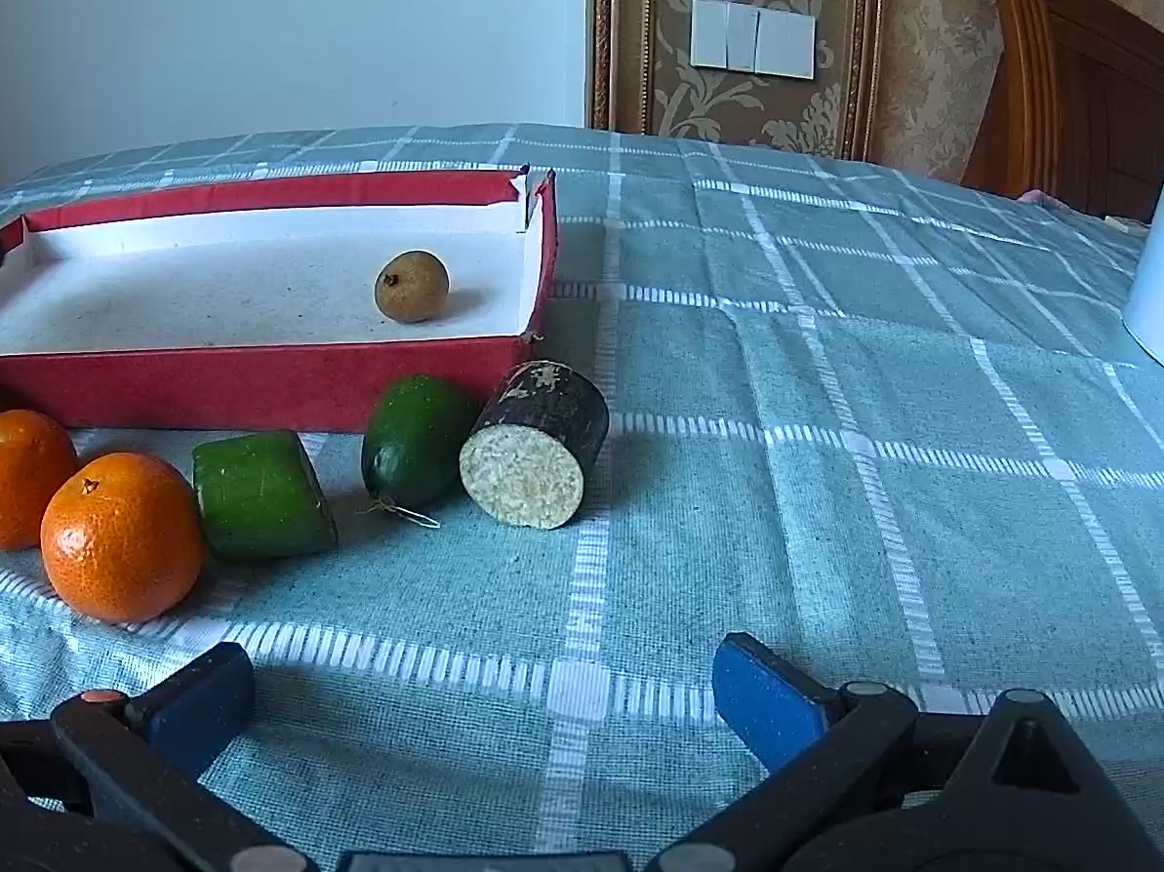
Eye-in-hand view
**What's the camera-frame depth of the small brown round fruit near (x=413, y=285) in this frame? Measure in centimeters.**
I'd say 28 cm.

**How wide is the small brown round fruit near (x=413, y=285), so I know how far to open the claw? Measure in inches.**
It's about 1 in across.

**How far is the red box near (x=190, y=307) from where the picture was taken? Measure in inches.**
12 in or so.

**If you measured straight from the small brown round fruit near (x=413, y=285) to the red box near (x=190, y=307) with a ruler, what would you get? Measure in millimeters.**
It comes to 114 mm.

